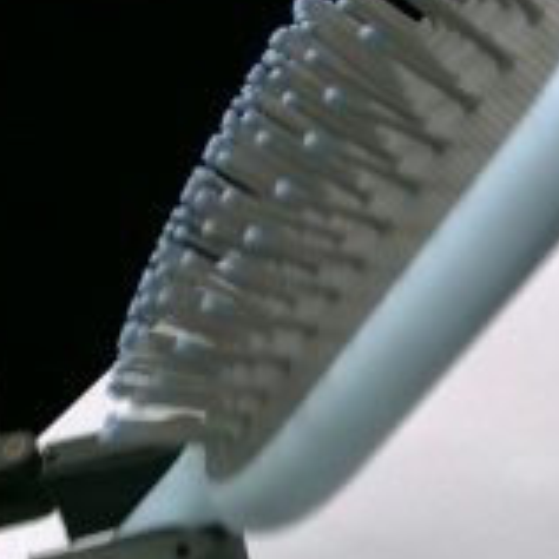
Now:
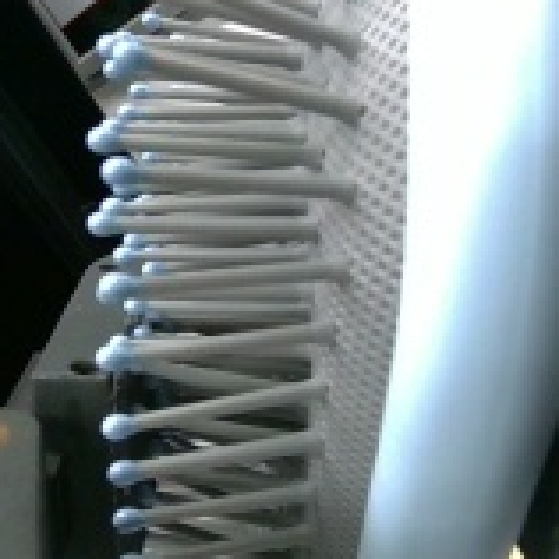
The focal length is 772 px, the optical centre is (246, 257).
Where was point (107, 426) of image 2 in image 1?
moved
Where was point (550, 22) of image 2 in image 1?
moved
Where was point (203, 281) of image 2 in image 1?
moved
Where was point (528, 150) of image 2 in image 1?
moved
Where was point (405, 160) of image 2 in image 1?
moved
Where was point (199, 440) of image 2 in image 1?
moved
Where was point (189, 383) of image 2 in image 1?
moved
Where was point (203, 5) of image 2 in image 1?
moved
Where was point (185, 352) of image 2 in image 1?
moved
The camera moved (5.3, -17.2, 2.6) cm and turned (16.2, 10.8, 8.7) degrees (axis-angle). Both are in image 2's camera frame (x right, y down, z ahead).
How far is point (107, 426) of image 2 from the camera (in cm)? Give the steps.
In image 1: it moved, so can't triangulate
Depth ≈ 7.9 cm
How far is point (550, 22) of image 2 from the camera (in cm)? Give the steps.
In image 1: it moved, so can't triangulate
Depth ≈ 6.0 cm
